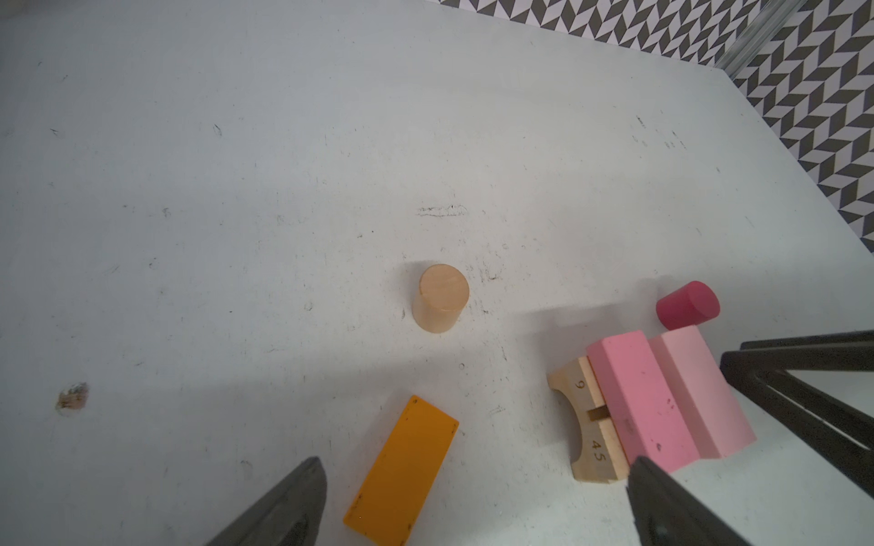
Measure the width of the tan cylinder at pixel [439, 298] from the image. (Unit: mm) 28 mm or so.
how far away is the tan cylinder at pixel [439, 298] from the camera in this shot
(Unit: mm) About 170 mm from the camera.
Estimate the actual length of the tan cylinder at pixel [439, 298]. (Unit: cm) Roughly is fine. 4 cm or so.
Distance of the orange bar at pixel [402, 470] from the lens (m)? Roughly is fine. I'd say 0.14 m.
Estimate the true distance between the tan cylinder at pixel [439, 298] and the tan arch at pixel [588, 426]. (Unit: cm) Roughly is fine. 10 cm or so.
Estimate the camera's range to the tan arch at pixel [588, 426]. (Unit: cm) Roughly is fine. Around 16 cm.
